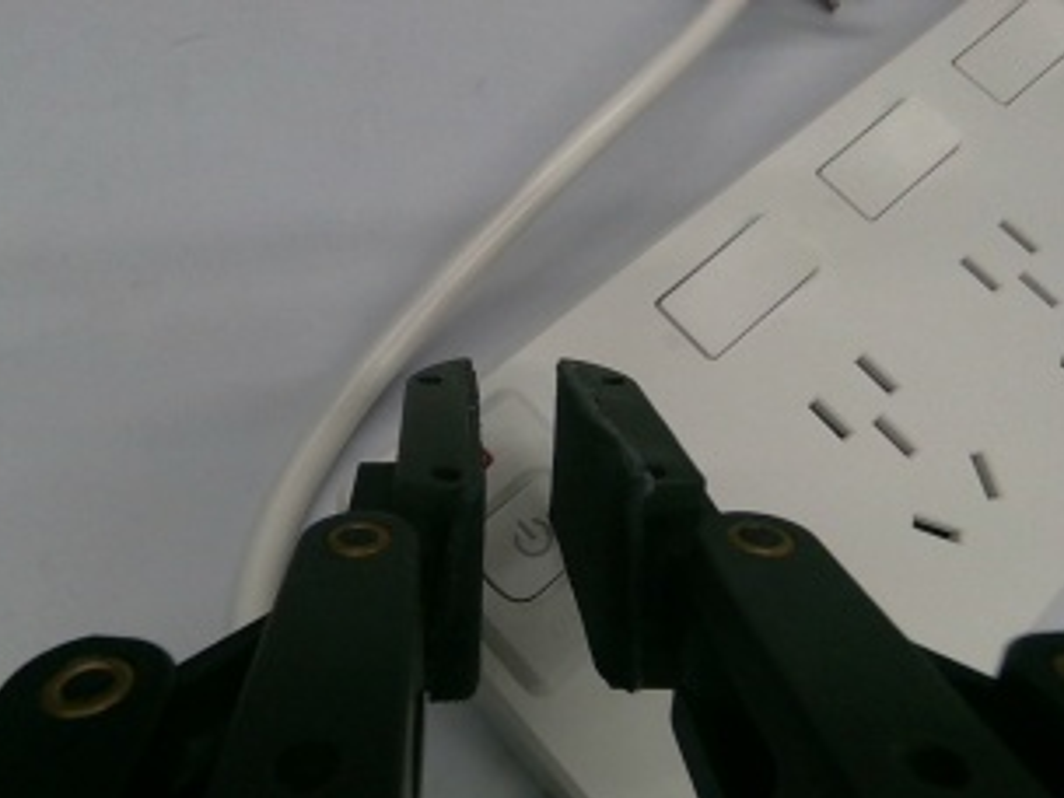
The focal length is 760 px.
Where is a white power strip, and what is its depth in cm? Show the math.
Location: (901, 334)
Edges: (717, 196), (1040, 610)
Span in the image = √((1040 − 717)² + (610 − 196)²) = 525 px
Actual span ≈ 8.4 cm
Depth = focal length × actual span ÷ span in the image = 760 × 8.4 ÷ 525 = 12.2 cm
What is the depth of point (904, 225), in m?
0.136
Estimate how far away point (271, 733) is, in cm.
5.2
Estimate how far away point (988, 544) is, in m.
0.118
